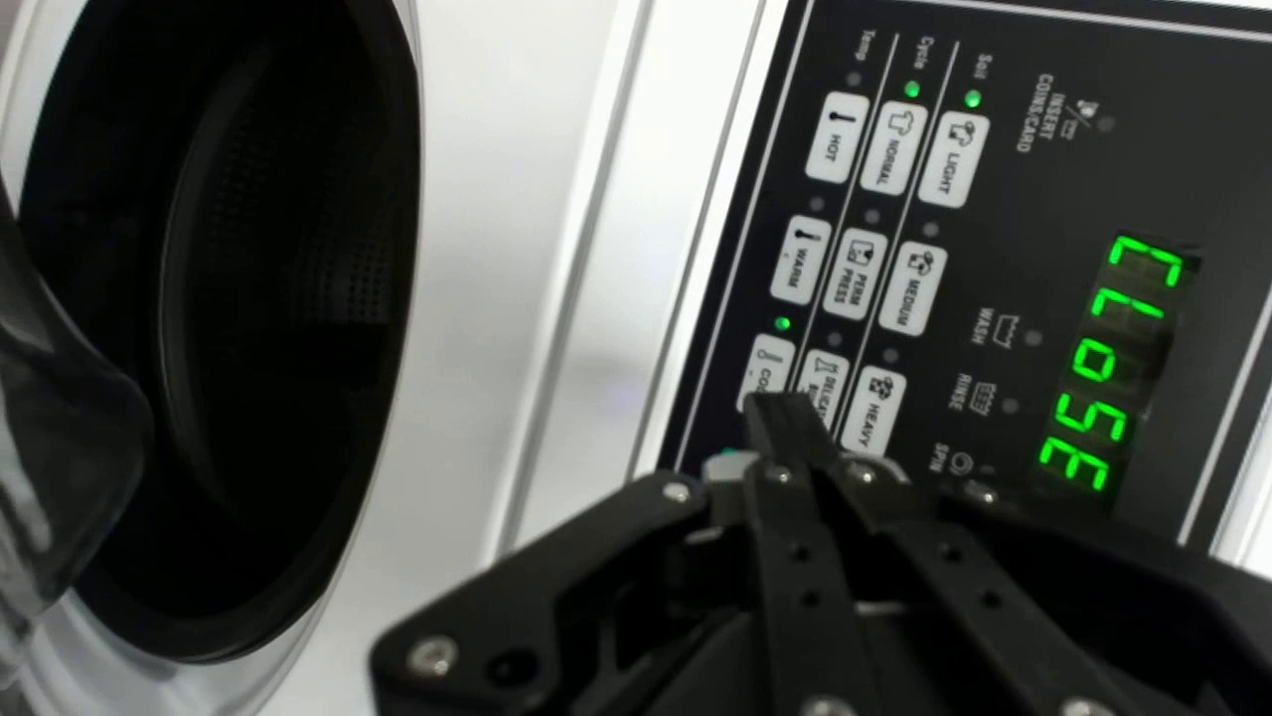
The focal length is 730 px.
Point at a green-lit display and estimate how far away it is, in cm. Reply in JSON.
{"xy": [1146, 274], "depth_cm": 17.2}
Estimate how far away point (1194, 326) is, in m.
0.169
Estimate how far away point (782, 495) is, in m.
0.121
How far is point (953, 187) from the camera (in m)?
0.187
